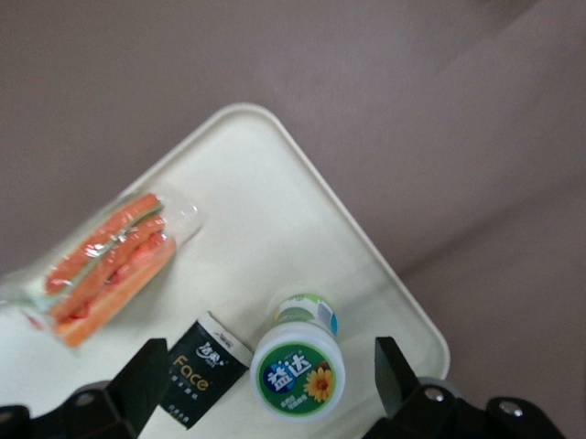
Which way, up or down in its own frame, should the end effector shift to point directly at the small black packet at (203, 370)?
In the tool frame, pointing straight at the small black packet at (203, 370) requires the gripper to move down.

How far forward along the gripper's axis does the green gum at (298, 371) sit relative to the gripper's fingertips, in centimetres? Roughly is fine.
Along where the gripper points, the separation between its tips and the green gum at (298, 371) is 3 centimetres.

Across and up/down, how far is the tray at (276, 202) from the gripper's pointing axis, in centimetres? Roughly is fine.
To line the gripper up with the tray at (276, 202) in its own frame, it should move 1 centimetre left and 5 centimetres up.

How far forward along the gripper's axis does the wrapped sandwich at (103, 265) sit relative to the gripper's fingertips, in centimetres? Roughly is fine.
Along where the gripper points, the separation between its tips and the wrapped sandwich at (103, 265) is 7 centimetres.

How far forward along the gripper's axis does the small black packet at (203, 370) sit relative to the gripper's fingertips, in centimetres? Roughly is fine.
Along where the gripper points, the separation between its tips and the small black packet at (203, 370) is 10 centimetres.

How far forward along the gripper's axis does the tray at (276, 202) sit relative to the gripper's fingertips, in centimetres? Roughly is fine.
Along where the gripper points, the separation between its tips and the tray at (276, 202) is 13 centimetres.

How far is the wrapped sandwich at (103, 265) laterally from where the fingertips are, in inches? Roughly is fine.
Laterally, the wrapped sandwich at (103, 265) lies away from the gripper tips by 4 inches left.

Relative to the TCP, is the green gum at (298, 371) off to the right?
yes

